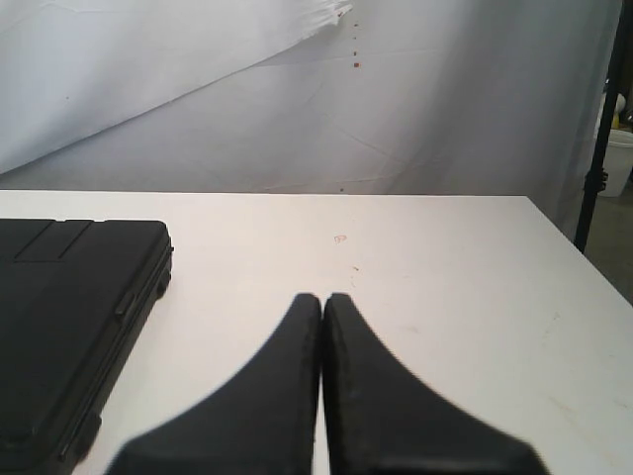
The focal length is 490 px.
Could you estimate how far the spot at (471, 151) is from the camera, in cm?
101.9 cm
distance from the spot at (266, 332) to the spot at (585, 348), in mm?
285 mm
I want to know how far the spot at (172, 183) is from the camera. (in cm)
101.2 cm
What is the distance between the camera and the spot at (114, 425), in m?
0.354 m
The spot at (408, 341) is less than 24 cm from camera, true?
no
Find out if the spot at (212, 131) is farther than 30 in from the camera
yes
